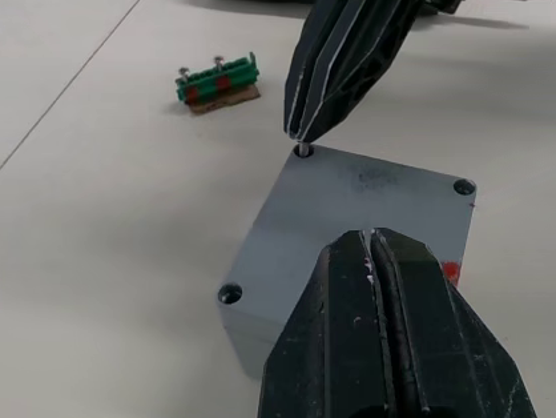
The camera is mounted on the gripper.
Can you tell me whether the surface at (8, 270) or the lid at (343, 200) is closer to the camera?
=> The lid at (343, 200).
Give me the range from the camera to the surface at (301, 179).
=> 18.8 cm.
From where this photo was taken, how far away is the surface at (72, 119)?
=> 30.9 cm.
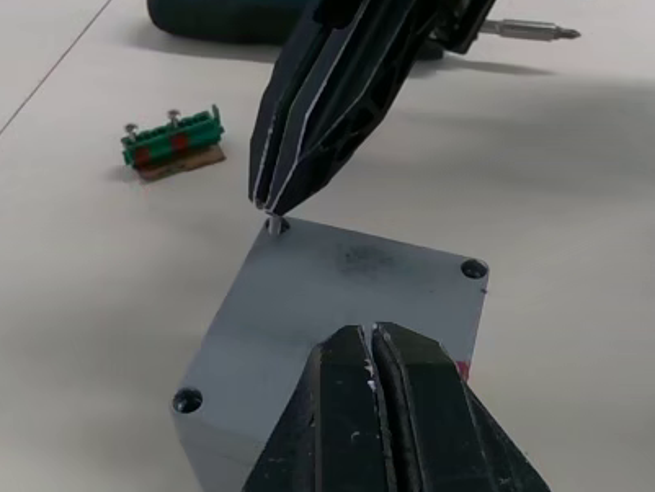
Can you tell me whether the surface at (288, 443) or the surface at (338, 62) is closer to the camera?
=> The surface at (288, 443).
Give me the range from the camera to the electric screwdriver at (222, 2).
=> 35.0 cm.
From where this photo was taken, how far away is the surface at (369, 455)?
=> 6.3 cm.
